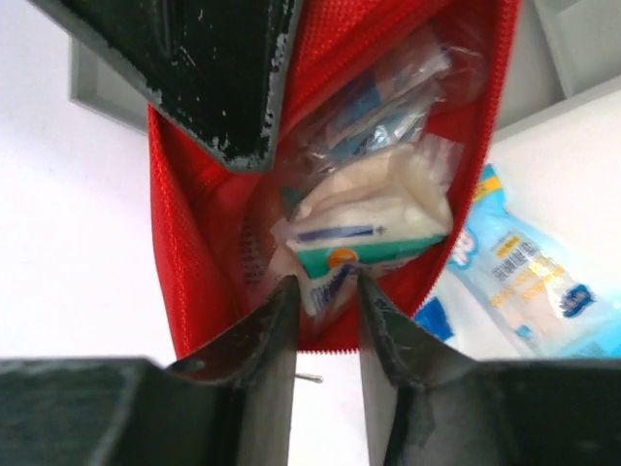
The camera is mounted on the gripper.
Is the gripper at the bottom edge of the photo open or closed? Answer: The gripper is open, with a gap between its two fingers.
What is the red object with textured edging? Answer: An open fabric pouch
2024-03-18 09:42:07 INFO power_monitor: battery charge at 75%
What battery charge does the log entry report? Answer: The log entry reports a battery charge of 75%.
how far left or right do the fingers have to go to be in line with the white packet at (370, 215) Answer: Relative to the jaws, the side-to-side position of the white packet at (370, 215) is 12 mm right.
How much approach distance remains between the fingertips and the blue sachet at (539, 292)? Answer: To be level with the blue sachet at (539, 292), the gripper must still advance 74 mm.
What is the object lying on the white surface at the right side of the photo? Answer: A light blue and white packet
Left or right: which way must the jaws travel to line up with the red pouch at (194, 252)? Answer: Horizontally, the red pouch at (194, 252) is offset from the gripper to the left.
